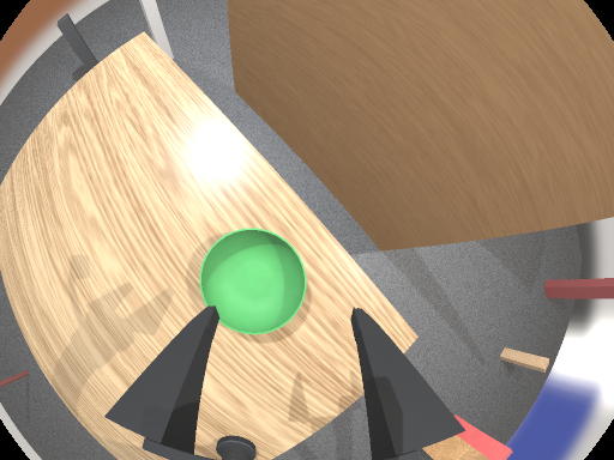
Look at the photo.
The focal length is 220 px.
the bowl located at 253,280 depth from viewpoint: 14.9 inches
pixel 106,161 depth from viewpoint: 13.7 inches
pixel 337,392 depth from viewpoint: 14.9 inches
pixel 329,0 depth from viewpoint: 13.1 inches
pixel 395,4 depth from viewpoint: 10.0 inches
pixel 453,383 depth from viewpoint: 45.0 inches
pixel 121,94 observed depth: 14.5 inches
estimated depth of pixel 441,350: 45.4 inches
